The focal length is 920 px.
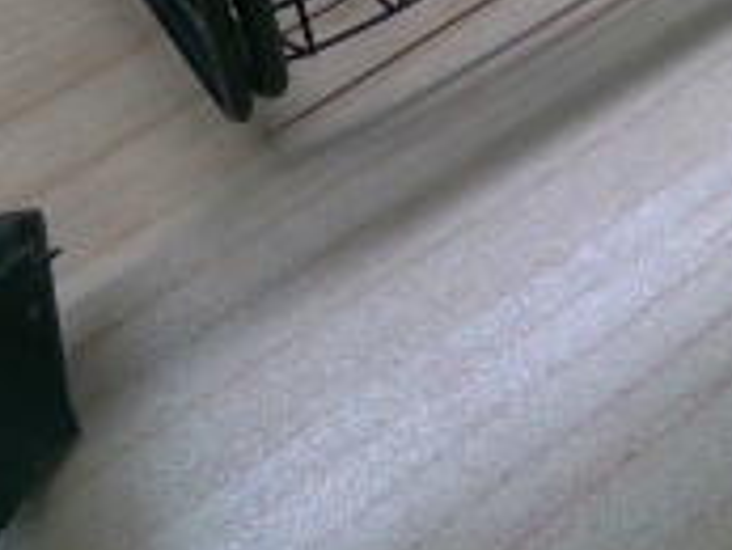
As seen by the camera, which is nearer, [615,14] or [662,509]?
[662,509]

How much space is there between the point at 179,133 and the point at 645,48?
6.0 cm

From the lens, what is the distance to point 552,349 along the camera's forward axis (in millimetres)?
101

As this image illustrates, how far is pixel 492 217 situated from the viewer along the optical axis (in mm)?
107

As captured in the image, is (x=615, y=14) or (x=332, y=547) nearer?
(x=332, y=547)

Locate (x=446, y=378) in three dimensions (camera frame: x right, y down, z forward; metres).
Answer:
(0.009, 0.011, 0.100)

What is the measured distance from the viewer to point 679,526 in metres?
0.093

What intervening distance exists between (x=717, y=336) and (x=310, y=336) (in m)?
0.045

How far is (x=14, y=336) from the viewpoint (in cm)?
7.7

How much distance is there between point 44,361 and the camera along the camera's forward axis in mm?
82

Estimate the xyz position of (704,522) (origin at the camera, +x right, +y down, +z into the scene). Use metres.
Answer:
(0.034, 0.025, 0.093)

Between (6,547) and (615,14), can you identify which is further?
(615,14)

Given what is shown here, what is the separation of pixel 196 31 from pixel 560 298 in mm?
52

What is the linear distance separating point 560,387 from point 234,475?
35mm

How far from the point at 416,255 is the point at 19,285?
0.045 m

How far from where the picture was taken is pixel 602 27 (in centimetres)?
11.6

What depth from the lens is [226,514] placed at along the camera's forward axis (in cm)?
9.6

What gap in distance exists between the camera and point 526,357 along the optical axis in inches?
3.96

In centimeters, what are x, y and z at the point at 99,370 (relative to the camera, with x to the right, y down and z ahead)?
(-2.9, 1.0, 10.2)

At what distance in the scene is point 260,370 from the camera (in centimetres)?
10.2
